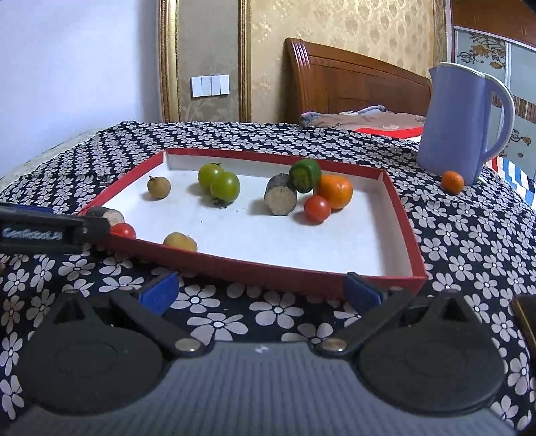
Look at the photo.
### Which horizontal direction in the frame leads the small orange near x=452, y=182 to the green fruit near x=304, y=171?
left

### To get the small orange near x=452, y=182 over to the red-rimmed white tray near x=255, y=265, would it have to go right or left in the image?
left

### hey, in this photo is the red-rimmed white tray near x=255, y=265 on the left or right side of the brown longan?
right

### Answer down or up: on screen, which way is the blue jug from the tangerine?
up

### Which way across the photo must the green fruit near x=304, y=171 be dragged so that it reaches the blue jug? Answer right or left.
right

